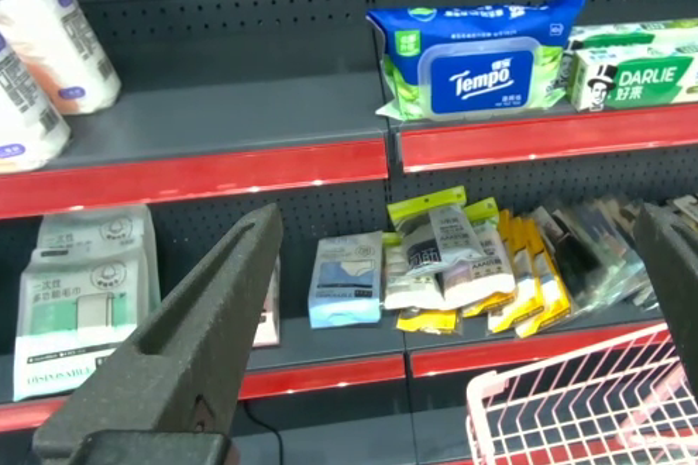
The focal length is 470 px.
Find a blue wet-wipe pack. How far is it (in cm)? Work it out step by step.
Position in the image: (473, 58)
Opposite edges: (383, 67), (563, 51)
Span in pixels = √((563 − 383)² + (67 − 51)²) = 181 px
True span ≈ 16.7 cm
Distance = focal length × true span ÷ span in pixels = 470 × 16.7 ÷ 181 = 43.4 cm
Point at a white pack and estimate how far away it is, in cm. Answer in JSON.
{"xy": [34, 10], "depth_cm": 42.9}
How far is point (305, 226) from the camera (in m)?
0.905
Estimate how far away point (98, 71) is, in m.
0.492
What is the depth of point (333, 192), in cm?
86.8
